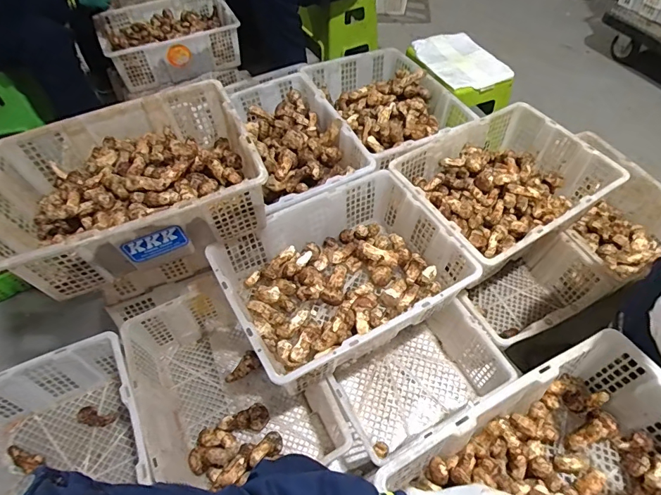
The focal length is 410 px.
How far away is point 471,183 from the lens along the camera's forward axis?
1029mm

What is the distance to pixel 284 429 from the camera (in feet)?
3.210

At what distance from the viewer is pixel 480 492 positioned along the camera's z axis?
45.2 centimetres

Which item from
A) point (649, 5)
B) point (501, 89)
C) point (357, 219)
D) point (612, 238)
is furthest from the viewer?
point (649, 5)

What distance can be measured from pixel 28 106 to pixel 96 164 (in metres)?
1.177

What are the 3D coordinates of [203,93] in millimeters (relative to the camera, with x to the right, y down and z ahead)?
(-296, -360, 966)

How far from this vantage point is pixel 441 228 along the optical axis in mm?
902

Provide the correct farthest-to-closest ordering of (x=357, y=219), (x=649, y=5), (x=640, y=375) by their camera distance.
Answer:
1. (x=649, y=5)
2. (x=357, y=219)
3. (x=640, y=375)

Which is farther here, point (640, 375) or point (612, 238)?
point (612, 238)

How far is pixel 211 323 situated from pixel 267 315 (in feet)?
0.892

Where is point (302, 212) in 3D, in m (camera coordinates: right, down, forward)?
(-0.066, -0.082, 0.975)

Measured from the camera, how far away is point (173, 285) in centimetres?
104.8

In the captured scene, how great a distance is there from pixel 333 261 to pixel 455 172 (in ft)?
1.330

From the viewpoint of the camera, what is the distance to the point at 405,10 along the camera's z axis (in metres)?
2.299

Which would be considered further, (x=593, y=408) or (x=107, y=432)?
(x=107, y=432)

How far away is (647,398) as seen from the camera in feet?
2.150

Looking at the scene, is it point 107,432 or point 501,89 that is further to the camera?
point 501,89

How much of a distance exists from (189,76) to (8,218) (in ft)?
3.477

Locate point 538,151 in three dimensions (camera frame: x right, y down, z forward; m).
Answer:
(0.584, -0.270, 1.153)

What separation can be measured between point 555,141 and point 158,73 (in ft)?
4.552

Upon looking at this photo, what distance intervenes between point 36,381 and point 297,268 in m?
0.645

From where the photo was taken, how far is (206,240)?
863 mm

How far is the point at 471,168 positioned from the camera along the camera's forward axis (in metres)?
1.044
